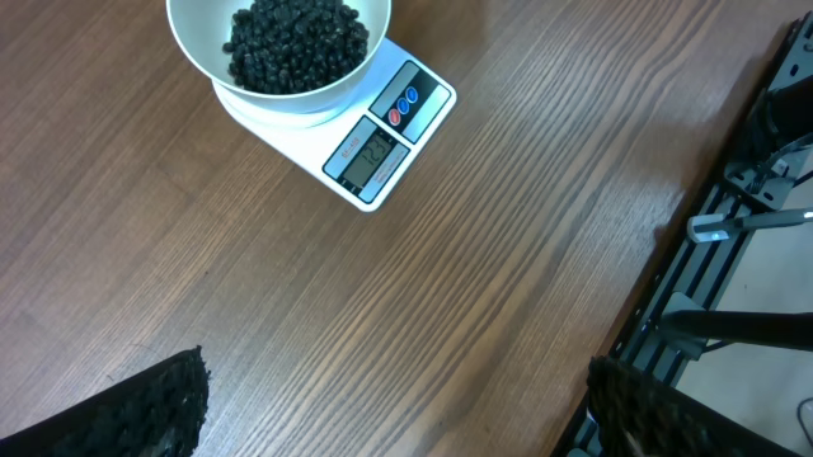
What left/right and up/down correction puts the white bowl at [205, 38] dead ahead of the jaws, in m? No need to be exact. About 0.17 metres left and 0.07 metres up.
Quick sanity check: is the small white scale at [357, 150] closer than 0.6 metres to the end effector tips? yes
tcp to the white bowl at [205, 38] along the approach axis, how far
In m, please. No need to be exact. About 0.30 metres along the axis.
